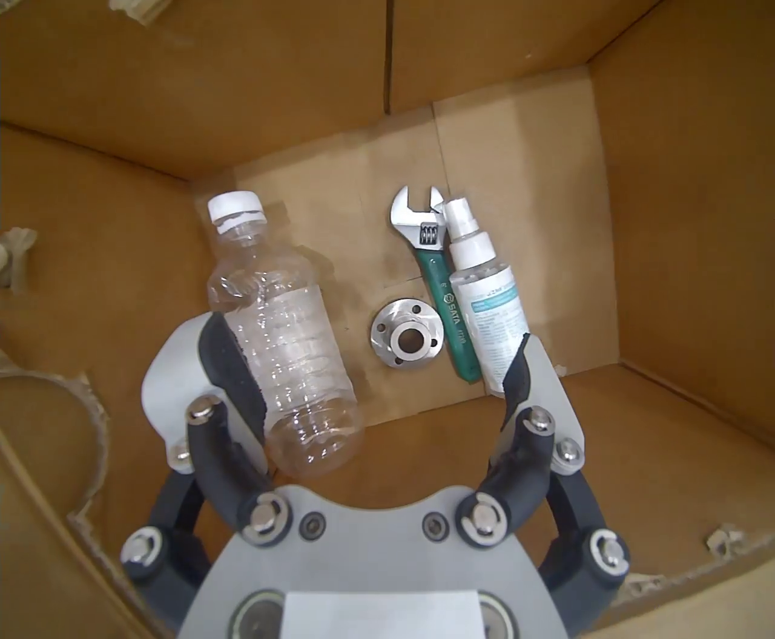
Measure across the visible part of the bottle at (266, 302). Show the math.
Physical size ≈ 18.2 cm
Edge pixels: (230, 192), (323, 473)
Apparent size = sqrt((323 - 230)^2 + (473 - 192)^2) = 296 px
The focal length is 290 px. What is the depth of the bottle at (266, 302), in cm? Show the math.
Distance from the camera = focal length * physical size / apparent size = 290 * 18.2 / 296 = 17.8 cm
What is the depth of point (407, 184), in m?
0.201
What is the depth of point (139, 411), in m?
0.126
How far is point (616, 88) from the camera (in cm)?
16.4
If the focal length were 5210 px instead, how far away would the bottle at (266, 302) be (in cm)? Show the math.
Distance from the camera = focal length * physical size / apparent size = 5210 * 18.2 / 296 = 320.3 cm
